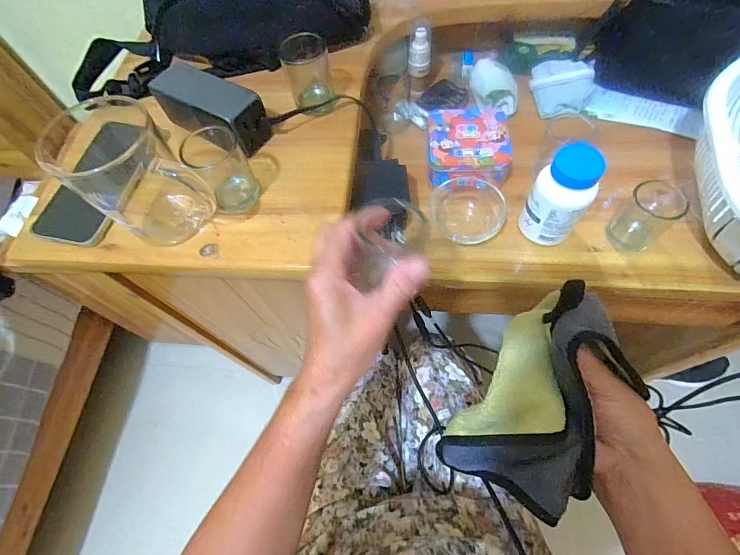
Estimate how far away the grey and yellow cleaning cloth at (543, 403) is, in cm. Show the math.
Edges: (583, 280), (466, 474)
Actual size: about 17.2 cm
Apparent size = sqrt((583 - 466)^2 + (474 - 280)^2) = 227 px
Focal length: about 370 px
Depth = focal length * actual size / apparent size = 370 * 17.2 / 227 = 28.0 cm
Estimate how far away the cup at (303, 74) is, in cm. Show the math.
Edges: (298, 33), (319, 115)
Actual size: about 9.7 cm
Apparent size = sqrt((319 - 298)^2 + (115 - 33)^2) = 85 px
Depth = focal length * actual size / apparent size = 370 * 9.7 / 85 = 42.2 cm
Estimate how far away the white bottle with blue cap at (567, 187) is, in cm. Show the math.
Edges: (595, 146), (528, 239)
Actual size: about 12.5 cm
Apparent size = sqrt((595 - 528)^2 + (239 - 146)^2) = 115 px
Depth = focal length * actual size / apparent size = 370 * 12.5 / 115 = 40.2 cm
